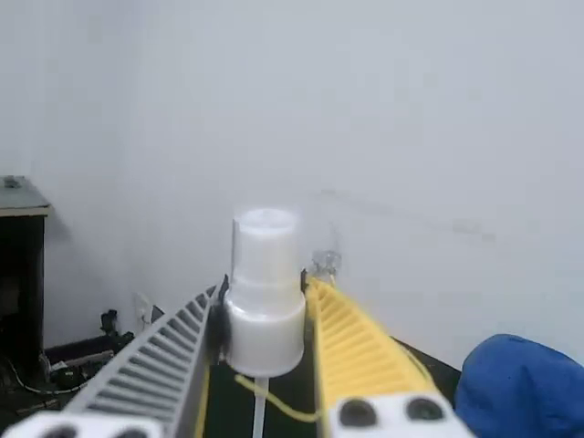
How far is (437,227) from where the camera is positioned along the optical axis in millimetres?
521

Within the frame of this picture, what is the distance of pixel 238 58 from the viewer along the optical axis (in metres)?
0.741

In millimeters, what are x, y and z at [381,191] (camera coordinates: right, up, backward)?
(138, 31, -569)

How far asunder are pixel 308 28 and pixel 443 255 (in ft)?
1.276

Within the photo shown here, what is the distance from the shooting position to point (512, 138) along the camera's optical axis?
1.511 feet

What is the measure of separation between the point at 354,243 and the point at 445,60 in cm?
26.5

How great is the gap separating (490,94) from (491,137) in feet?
0.158

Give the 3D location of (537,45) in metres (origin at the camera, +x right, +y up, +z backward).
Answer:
(0.271, 0.178, -0.439)

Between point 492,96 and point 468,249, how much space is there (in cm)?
17.8

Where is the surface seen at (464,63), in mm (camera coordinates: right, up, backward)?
(214, 176, -489)

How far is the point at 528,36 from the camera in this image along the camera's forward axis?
445 mm

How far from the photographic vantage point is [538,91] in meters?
0.441

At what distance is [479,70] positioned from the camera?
47.9cm

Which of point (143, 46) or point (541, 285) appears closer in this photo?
point (541, 285)

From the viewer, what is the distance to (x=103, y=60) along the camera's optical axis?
1.044 meters

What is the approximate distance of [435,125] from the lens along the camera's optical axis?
514mm

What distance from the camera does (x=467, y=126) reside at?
49.0 cm

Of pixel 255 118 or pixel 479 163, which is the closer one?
pixel 479 163

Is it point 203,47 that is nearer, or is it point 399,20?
point 399,20

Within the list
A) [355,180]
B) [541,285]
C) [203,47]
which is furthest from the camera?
[203,47]

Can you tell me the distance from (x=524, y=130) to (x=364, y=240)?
0.239 meters

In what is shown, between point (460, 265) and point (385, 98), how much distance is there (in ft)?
0.779

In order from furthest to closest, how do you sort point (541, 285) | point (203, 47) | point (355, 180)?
point (203, 47)
point (355, 180)
point (541, 285)
